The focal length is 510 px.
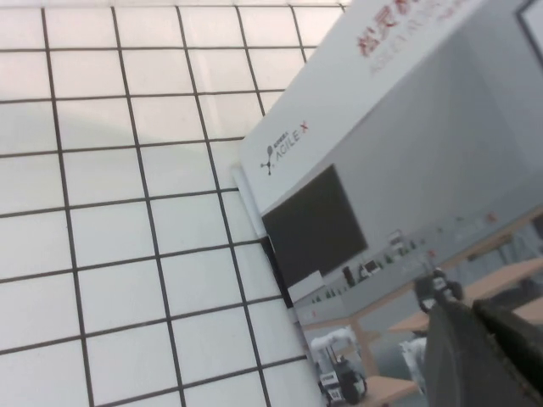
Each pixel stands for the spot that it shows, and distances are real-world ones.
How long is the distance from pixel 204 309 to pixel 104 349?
0.068 meters

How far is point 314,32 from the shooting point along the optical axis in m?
0.483

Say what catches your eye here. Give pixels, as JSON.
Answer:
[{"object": "page", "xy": [407, 170]}]

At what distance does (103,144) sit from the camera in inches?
15.06

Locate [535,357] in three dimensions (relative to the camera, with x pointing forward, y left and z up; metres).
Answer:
(0.088, -0.045, -0.025)

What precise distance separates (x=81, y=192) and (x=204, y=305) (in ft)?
0.387

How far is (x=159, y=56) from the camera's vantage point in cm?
42.7

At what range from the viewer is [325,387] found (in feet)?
1.130

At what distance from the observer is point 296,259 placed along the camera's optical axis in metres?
0.356

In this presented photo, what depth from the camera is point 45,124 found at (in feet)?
1.236

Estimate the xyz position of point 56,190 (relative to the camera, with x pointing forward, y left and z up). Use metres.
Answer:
(0.359, 0.147, 0.014)

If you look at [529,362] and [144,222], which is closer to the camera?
[529,362]

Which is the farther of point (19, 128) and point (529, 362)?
point (19, 128)

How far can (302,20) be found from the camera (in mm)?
485

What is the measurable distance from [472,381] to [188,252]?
0.301 m

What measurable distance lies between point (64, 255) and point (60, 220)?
0.026 meters

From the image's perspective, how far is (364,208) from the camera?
29.6cm
